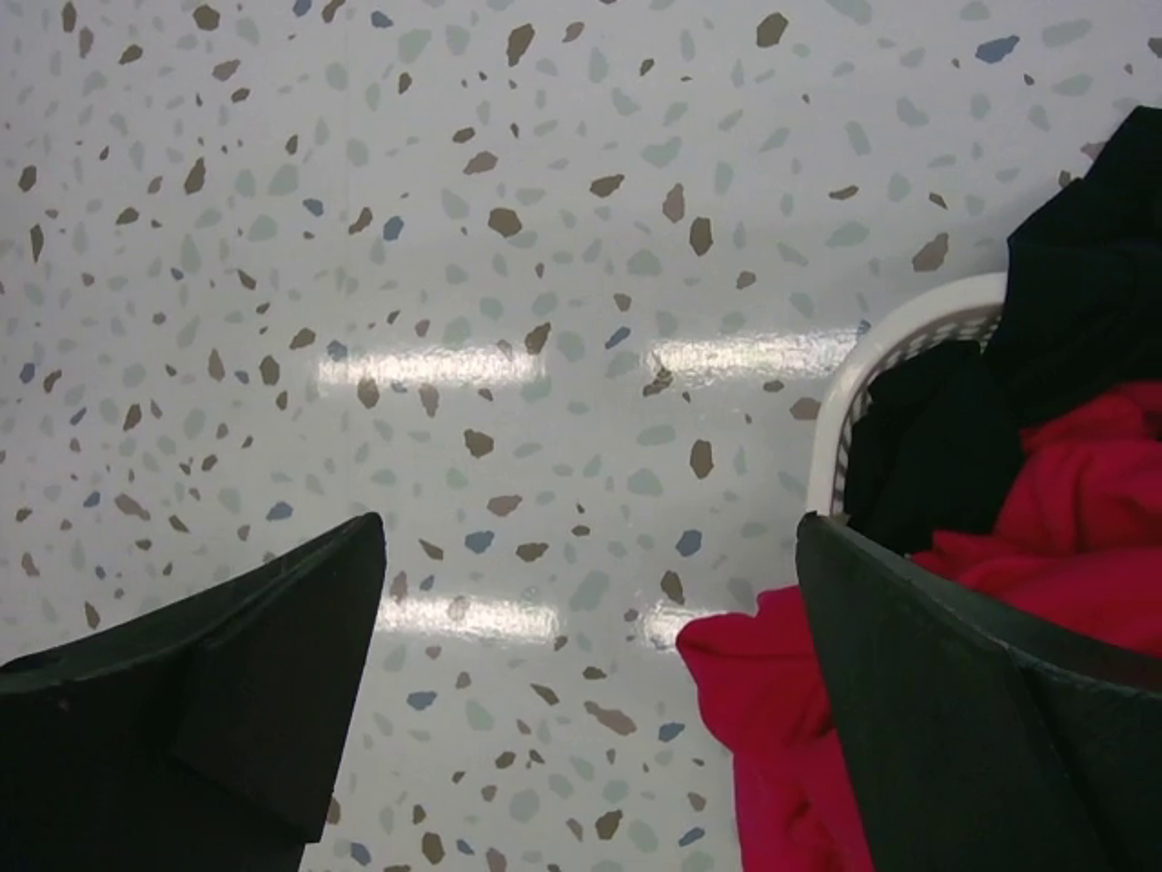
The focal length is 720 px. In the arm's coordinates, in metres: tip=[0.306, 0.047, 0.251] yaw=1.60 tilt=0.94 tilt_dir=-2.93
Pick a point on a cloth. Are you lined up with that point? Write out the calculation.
Cloth: pixel (768, 718)
Spot straight below the gripper: (704, 498)
Gap right in the picture ≈ 0.034 m
Gap up in the picture ≈ -0.078 m
Picture right, in the arm's axes = (cos(yaw), sin(yaw)) = (cos(1.60), sin(1.60)) = (-0.029, 1.000)
Picture up, in the arm's axes = (-sin(yaw), cos(yaw)) = (-1.000, -0.029)
Move = gap right · picture right + gap up · picture up = 0.034 · (-0.029, 1.000) + (-0.078) · (-1.000, -0.029) = (0.077, 0.036) m
New position = tip + move = (0.306, 0.047) + (0.077, 0.036) = (0.383, 0.083) m
Distance to move = √(0.077² + 0.036²) = 0.085 m
Lined up (within 0.02 m)? 0.085 ≥ 0.02, so no
